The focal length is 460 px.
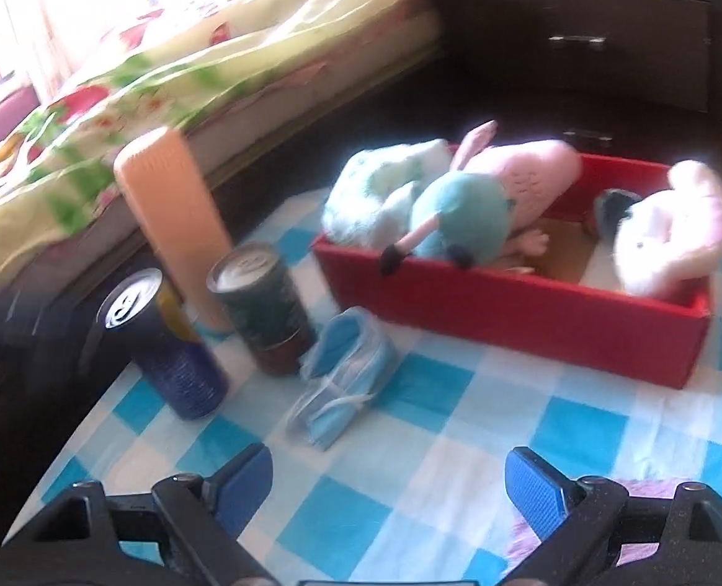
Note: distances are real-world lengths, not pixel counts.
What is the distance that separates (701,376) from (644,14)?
607 millimetres

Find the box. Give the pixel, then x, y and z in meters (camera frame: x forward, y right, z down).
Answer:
[515,313], at (0.283, 0.098, 0.012)

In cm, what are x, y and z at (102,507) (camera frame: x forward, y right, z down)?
(7.0, -4.9, 3.8)

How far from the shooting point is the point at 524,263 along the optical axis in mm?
340

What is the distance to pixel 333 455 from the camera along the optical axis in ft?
0.940

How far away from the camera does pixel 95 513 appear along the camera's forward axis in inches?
2.63

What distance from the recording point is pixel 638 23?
0.538m

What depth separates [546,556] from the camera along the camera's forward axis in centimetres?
5.9

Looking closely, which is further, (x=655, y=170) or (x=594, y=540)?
(x=655, y=170)

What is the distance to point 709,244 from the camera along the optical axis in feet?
0.652

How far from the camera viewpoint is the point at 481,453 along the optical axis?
0.258 meters

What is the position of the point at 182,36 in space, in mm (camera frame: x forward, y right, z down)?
(684, -316, -459)

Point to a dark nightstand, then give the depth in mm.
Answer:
[589, 40], 604 mm

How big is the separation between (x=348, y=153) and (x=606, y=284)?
0.484 meters

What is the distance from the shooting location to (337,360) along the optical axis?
1.029 feet

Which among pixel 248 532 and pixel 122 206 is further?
pixel 122 206

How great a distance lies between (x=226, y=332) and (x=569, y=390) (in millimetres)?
291

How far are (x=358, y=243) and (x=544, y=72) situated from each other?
23.87 inches

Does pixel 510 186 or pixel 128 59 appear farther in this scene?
pixel 128 59
